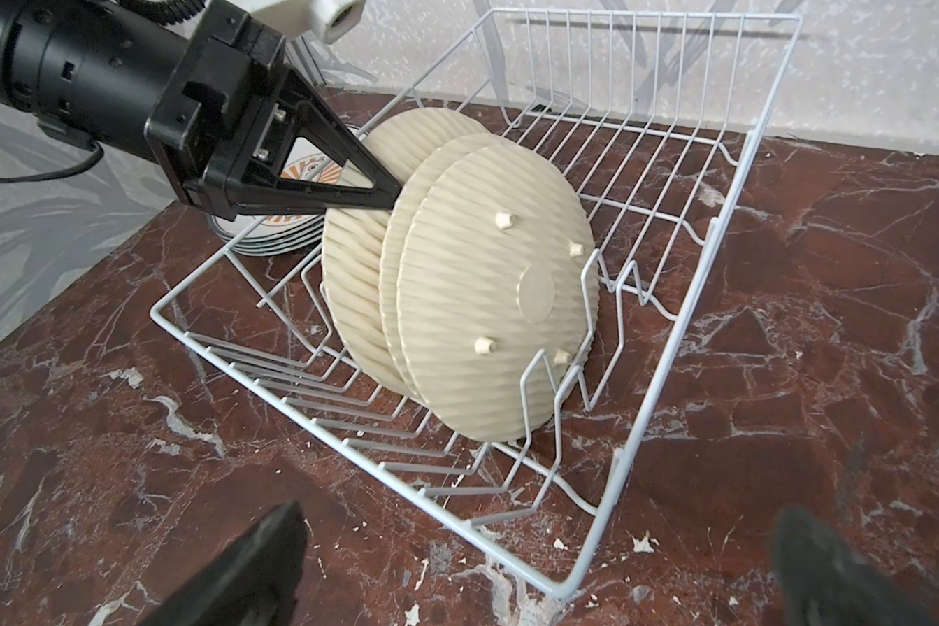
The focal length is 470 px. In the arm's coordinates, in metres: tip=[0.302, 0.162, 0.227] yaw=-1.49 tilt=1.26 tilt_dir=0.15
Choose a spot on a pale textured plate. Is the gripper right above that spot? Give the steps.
Pale textured plate: pixel (489, 280)
Spot straight below the gripper: below the image
Gap right in the image ≈ -0.048 m
Gap up in the image ≈ 0.155 m
Image right, in the arm's axes = (cos(yaw), sin(yaw)) = (cos(-1.49), sin(-1.49)) = (0.081, -0.997)
Image up, in the arm's axes = (-sin(yaw), cos(yaw)) = (0.997, 0.081)
Move = gap right × image right + gap up × image up = -0.048 × (0.081, -0.997) + 0.155 × (0.997, 0.081) = (0.151, 0.060) m
Target = tip + move = (0.302, 0.162) + (0.151, 0.060) = (0.453, 0.222) m
Distance to move = √(0.151² + 0.060²) = 0.162 m
Lined up (within 0.02 m)? 0.162 ≥ 0.02, so no
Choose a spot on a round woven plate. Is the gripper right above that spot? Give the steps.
Round woven plate: pixel (457, 150)
Spot straight below the gripper: below the image
Gap right in the image ≈ -0.060 m
Gap up in the image ≈ 0.220 m
Image right, in the arm's axes = (cos(yaw), sin(yaw)) = (cos(-1.49), sin(-1.49)) = (0.081, -0.997)
Image up, in the arm's axes = (-sin(yaw), cos(yaw)) = (0.997, 0.081)
Move = gap right × image right + gap up × image up = -0.060 × (0.081, -0.997) + 0.220 × (0.997, 0.081) = (0.214, 0.078) m
Target = tip + move = (0.302, 0.162) + (0.214, 0.078) = (0.516, 0.240) m
Distance to move = √(0.214² + 0.078²) = 0.228 m
Lined up (within 0.02 m)? 0.228 ≥ 0.02, so no
